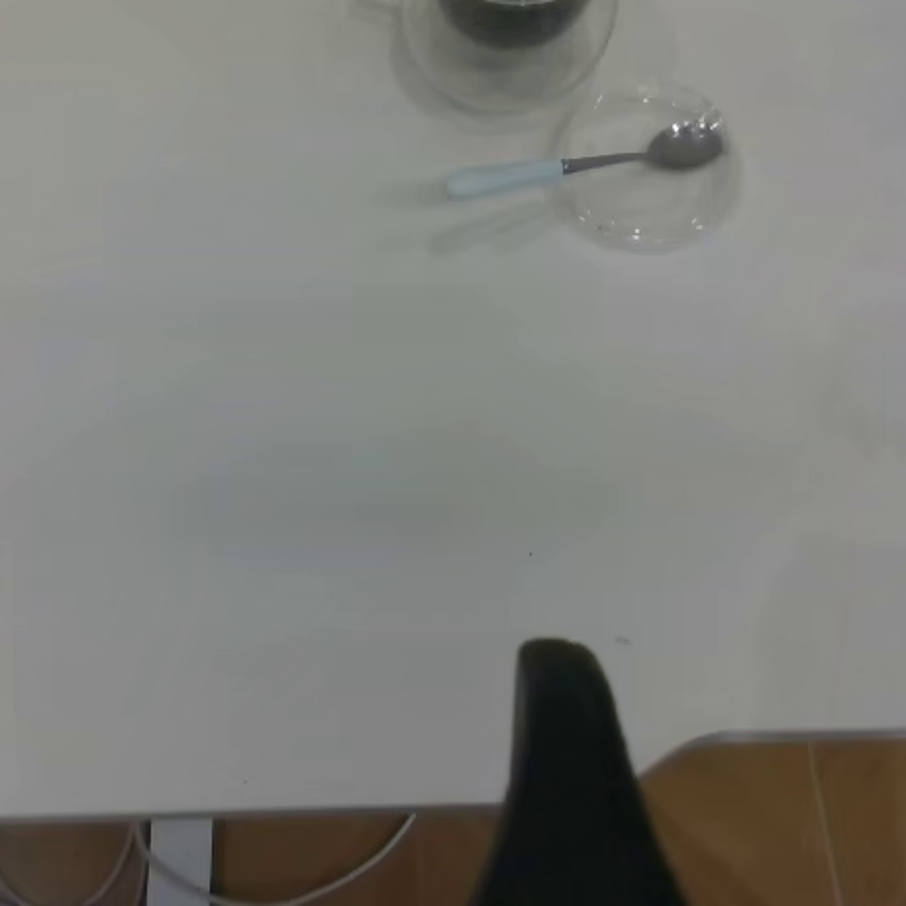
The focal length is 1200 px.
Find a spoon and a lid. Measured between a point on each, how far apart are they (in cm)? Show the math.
Spoon: at (687, 146), depth: about 56.9 cm
Lid: at (638, 204), depth: about 55.8 cm
Difference across the image: about 3.9 cm
Depth difference = 56.9 - 55.8 = 1.1 cm
Straight-line distance = sqrt(difference across the image^2 + depth difference^2) = sqrt(3.9^2 + 1.1^2) = 4.1 cm
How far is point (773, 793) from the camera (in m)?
1.24
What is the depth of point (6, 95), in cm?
59.3
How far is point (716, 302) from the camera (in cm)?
53.6
